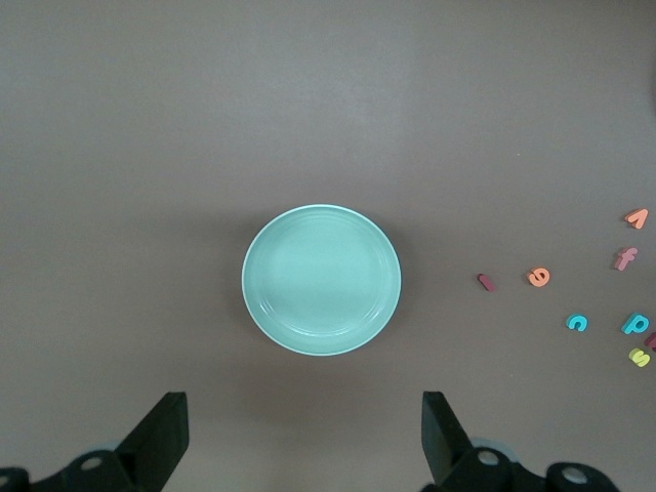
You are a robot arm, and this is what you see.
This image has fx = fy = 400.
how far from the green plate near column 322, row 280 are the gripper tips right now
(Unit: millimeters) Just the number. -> 354
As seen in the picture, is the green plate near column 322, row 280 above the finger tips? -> yes
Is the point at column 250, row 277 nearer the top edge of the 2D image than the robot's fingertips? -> yes
